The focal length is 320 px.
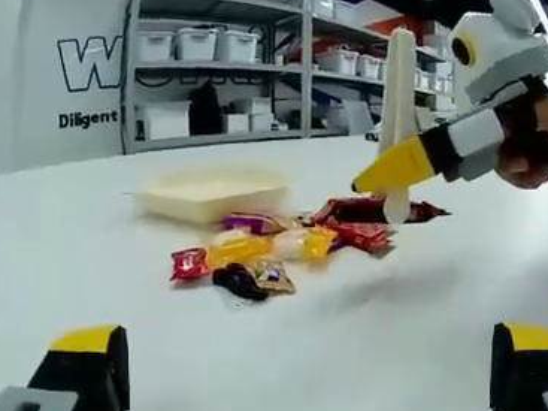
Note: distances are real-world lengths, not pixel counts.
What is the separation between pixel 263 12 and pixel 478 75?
9.269 feet

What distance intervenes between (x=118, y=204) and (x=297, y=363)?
1.284 ft

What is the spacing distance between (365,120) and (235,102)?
4.158 ft

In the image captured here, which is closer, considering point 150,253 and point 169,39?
point 150,253

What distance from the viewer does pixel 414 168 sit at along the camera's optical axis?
172mm

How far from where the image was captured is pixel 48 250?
274 millimetres

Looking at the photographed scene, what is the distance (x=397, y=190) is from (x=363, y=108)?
2980mm

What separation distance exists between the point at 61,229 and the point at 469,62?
1.512 feet

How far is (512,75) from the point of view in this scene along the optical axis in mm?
152

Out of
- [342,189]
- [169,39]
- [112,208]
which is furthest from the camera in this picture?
[169,39]

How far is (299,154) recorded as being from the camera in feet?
2.971

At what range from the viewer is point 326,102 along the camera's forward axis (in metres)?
3.245

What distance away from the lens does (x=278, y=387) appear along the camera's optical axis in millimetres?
134

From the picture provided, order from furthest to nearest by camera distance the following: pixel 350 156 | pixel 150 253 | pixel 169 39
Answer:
1. pixel 169 39
2. pixel 350 156
3. pixel 150 253

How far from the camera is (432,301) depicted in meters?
0.193

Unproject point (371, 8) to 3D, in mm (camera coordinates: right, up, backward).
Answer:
(1281, 2730, -3592)

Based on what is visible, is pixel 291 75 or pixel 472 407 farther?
pixel 291 75

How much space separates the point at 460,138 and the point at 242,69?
2.430m

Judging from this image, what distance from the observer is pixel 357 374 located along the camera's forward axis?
0.139 metres

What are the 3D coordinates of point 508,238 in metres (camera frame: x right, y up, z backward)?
(0.256, -0.040, -0.276)

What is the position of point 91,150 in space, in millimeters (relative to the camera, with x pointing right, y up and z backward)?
(-1560, 442, -2328)

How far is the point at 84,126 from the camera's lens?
7.359 feet
